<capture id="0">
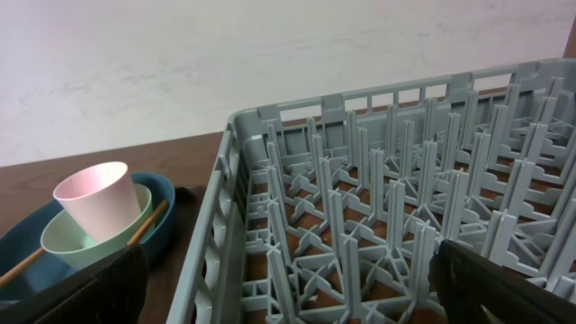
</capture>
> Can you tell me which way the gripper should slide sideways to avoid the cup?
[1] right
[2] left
1
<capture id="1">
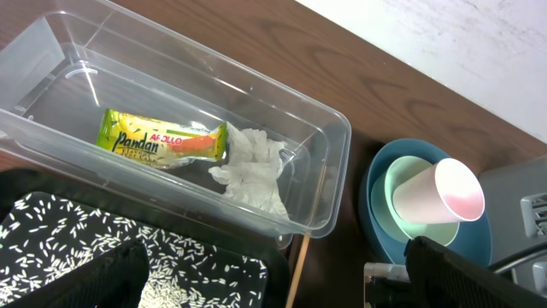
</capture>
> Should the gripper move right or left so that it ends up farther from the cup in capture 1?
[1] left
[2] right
1
